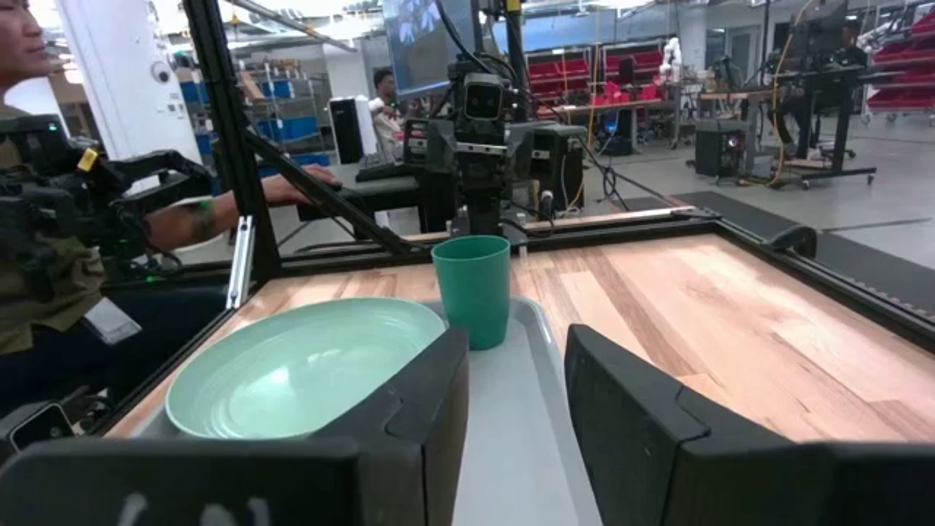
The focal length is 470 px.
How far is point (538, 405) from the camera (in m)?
0.394
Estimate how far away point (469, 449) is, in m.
0.352
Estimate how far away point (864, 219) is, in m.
3.267
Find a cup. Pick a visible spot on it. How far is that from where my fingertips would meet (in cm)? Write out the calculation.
Where the fingertips would meet: at (520, 348), depth: about 10.9 cm
Cup: at (482, 298), depth: about 45.3 cm
Forward = object depth - fingertip depth = 45.3 - 10.9 = 34.4 cm
Right of the fingertips: about -0.2 cm
Down from the fingertips: about 1.1 cm
Distance = sqrt(forward^2 + right^2 + down^2) = sqrt(34.4^2 + (-0.2)^2 + 1.1^2) = 34.4 cm
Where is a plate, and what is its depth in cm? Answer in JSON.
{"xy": [289, 371], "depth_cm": 47.7}
